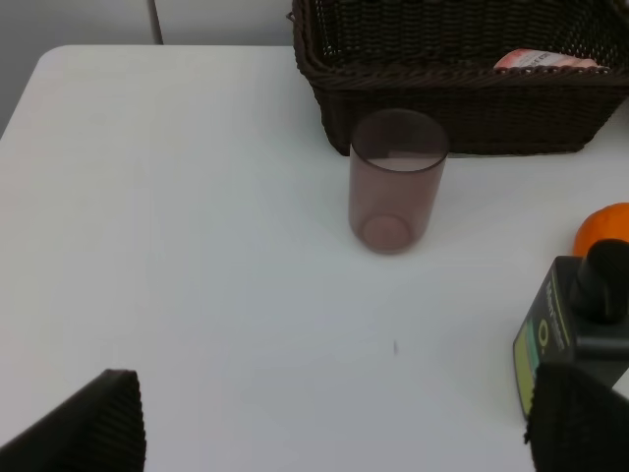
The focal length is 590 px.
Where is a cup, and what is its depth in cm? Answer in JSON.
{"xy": [396, 182], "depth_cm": 40.0}
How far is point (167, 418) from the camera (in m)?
0.38
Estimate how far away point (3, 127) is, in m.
0.74
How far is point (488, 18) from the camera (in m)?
0.60
